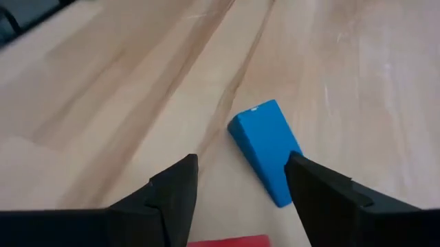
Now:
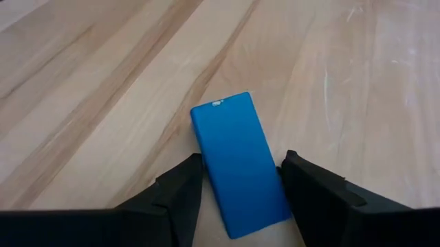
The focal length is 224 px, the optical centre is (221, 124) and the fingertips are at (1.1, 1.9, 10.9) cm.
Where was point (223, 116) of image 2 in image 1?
[260, 120]
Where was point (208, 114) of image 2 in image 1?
[250, 119]
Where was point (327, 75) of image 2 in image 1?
[326, 87]
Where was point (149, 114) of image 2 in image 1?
[191, 120]
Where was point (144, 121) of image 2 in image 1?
[188, 126]
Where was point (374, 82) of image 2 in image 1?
[361, 92]
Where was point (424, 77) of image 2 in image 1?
[398, 86]
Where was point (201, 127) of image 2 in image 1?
[246, 129]
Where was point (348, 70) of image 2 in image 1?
[342, 82]
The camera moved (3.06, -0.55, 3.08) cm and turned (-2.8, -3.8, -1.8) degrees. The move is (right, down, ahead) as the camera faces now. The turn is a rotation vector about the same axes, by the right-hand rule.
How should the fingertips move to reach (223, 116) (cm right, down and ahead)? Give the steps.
Match in image 1: (260, 120)
Lens distortion: small
Corrected for the turn = (260, 120) rotated by (2.8, 3.8, 1.8) degrees = (276, 110)
Shift in x = 276 - 223 = 53 px
Pixels from centre = 276 - 221 = 55 px
Depth = (focal length * move right - pixels from centre * move ahead) / shift = (224 * 3.06 - 55 * 3.08) / 53 = (685.44 - 169.4) / 53 = 516.04 / 53 = 9.7 cm
Right of the camera = (x - centre x) * depth / focal length = (223 - 221) * 9.7 / 224 = 0.1 cm
Down from the camera = (y - centre y) * depth / focal length = (116 - 124) * 9.7 / 224 = -0.3 cm
Offset = (right, down, depth) - fingertips = (0.1, -0.3, 9.7) - (1.1, 1.9, 10.9) = (-1.0, -2.2, -1.2) cm
Between the fingers? no
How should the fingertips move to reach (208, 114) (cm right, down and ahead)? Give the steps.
Match in image 1: (250, 119)
Lens distortion: small
Corrected for the turn = (250, 119) rotated by (2.8, 3.8, 1.8) degrees = (266, 109)
Shift in x = 266 - 208 = 58 px
Pixels from centre = 266 - 221 = 45 px
Depth = (focal length * move right - pixels from centre * move ahead) / shift = (224 * 3.06 - 45 * 3.08) / 58 = (685.44 - 138.6) / 58 = 546.84 / 58 = 9.4 cm
Right of the camera = (x - centre x) * depth / focal length = (208 - 221) * 9.4 / 224 = -0.5 cm
Down from the camera = (y - centre y) * depth / focal length = (114 - 124) * 9.4 / 224 = -0.4 cm
Offset = (right, down, depth) - fingertips = (-0.5, -0.4, 9.4) - (1.1, 1.9, 10.9) = (-1.6, -2.3, -1.5) cm
Between the fingers? no
